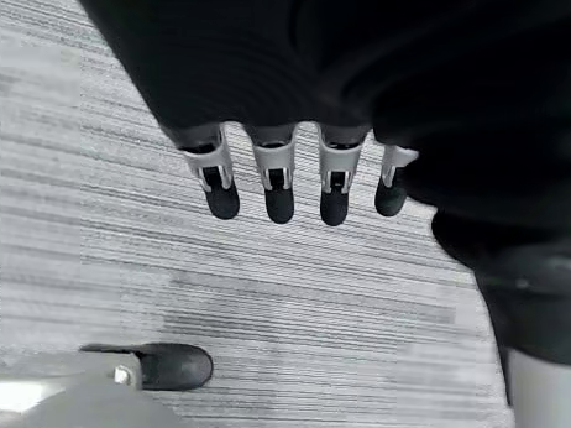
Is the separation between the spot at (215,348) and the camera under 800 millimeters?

Yep

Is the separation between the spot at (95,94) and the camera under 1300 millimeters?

Yep

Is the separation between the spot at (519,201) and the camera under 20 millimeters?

Nope

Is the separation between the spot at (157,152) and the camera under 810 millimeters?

Yep

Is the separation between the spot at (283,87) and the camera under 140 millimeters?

Yep

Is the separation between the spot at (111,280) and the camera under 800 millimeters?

Yep

